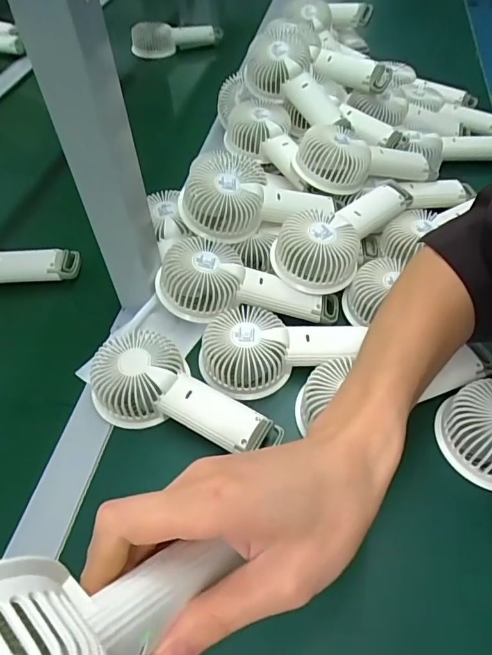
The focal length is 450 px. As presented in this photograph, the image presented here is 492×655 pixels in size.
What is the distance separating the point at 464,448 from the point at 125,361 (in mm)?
290

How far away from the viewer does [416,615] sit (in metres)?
0.353

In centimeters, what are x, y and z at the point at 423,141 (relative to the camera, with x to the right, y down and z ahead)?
(22.9, -24.2, 58.2)

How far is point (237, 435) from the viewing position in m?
0.364

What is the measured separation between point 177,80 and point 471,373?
98.3cm

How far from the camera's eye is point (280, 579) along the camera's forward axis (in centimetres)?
18.5

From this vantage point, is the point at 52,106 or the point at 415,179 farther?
the point at 415,179

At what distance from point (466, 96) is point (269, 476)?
2.255 ft

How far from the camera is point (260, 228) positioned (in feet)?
1.604

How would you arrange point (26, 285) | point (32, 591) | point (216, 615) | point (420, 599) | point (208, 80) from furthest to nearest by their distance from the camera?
point (208, 80) > point (26, 285) > point (420, 599) > point (216, 615) > point (32, 591)

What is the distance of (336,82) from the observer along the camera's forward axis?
60.2cm

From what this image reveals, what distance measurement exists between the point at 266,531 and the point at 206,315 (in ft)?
0.899

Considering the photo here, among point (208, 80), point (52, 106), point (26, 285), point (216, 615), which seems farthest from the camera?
point (208, 80)

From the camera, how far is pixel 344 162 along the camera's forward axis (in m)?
0.486

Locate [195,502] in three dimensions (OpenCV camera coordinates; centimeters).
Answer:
(-2.0, 7.0, 18.0)

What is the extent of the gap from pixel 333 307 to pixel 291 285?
5.4 cm

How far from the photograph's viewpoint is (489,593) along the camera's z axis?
0.345 meters

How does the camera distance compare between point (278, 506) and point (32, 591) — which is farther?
point (278, 506)

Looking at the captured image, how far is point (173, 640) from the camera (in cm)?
17.9

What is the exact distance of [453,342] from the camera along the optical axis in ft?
1.015

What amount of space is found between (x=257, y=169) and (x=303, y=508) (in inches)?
16.50

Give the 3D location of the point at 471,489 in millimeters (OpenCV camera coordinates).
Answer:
(182, 130, 362)

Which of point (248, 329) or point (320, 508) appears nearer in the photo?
point (320, 508)
